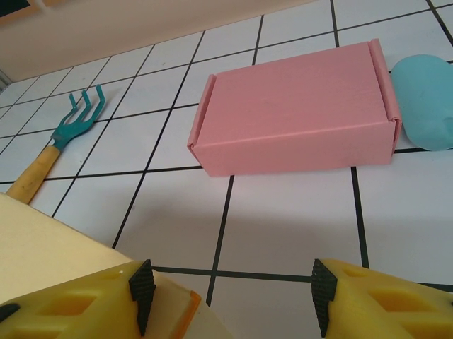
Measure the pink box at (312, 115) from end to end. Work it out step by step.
Actual span ≈ 15.5 cm
Endpoints: (188, 143), (395, 98)
Span in pixels = √((395 − 188)² + (143 − 98)²) = 212 px
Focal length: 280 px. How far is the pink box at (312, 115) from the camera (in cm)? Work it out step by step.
Depth = focal length × actual span / span in pixels = 280 × 15.5 / 212 = 20.5 cm
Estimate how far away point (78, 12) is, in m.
0.518
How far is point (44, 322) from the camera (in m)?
0.058
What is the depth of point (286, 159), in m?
0.220
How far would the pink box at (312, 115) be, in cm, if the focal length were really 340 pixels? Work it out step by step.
Depth = focal length × actual span / span in pixels = 340 × 15.5 / 212 = 24.9 cm
